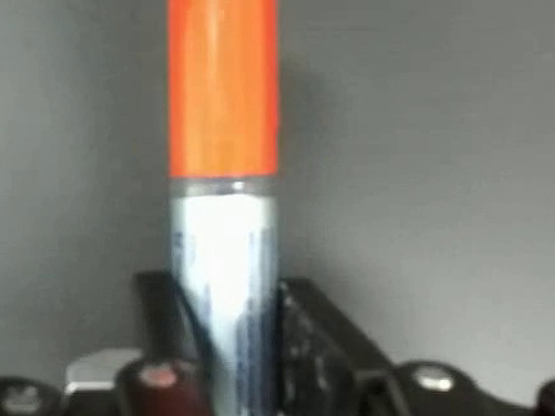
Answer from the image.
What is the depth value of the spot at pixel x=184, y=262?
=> 16.4 cm or so.
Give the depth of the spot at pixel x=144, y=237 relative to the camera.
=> Depth: 20.4 cm.
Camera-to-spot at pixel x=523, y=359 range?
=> Around 22.0 cm.
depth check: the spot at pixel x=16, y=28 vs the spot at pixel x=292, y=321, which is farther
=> That would be the spot at pixel x=16, y=28.
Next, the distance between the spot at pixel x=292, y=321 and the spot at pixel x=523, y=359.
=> Just about 8.1 cm.
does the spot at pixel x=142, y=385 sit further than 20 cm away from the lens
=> nope
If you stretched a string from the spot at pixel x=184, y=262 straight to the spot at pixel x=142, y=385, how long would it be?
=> Estimated: 4.2 cm.
